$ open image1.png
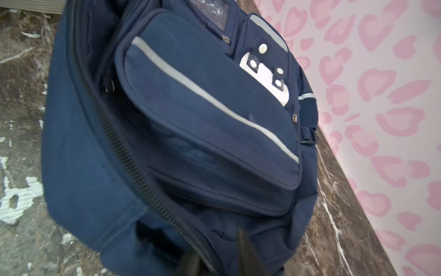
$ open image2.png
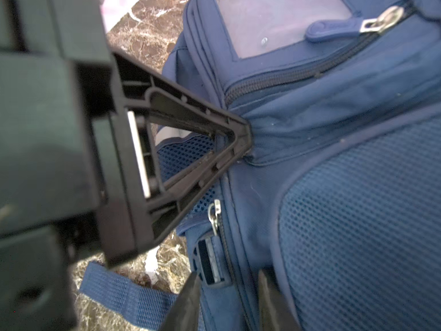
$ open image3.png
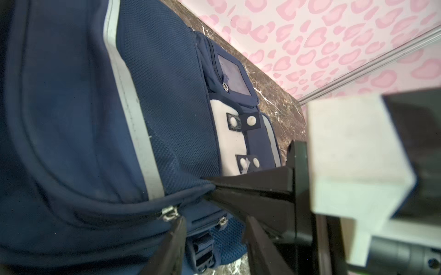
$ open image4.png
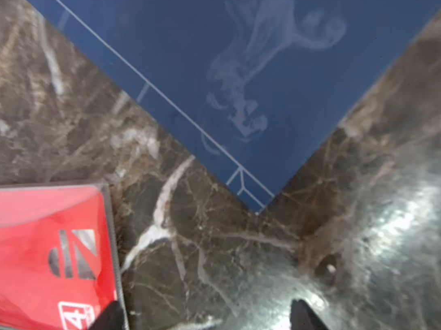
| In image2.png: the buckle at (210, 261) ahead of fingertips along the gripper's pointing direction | 2.0 cm |
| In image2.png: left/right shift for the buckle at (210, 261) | 0.9 cm left |
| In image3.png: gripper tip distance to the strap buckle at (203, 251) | 9.4 cm |
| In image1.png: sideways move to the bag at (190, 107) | 2.4 cm left |
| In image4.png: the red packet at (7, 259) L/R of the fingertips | Left |
